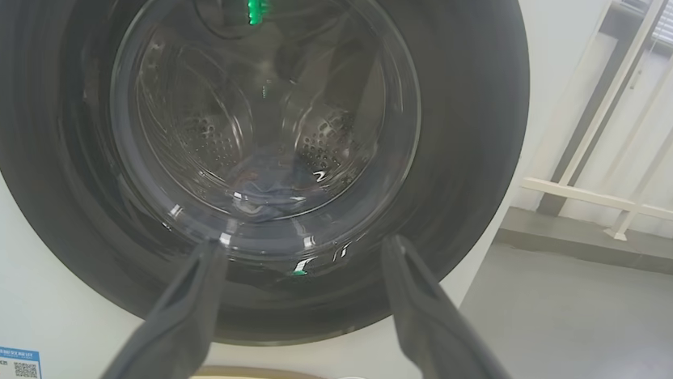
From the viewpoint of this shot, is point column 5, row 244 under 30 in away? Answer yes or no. Yes.
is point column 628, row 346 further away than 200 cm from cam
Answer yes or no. No.
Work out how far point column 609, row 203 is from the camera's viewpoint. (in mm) 1481 mm.
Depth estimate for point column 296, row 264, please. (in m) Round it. 0.42 m.
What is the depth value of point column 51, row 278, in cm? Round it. 40 cm.
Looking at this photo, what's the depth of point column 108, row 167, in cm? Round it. 36 cm.
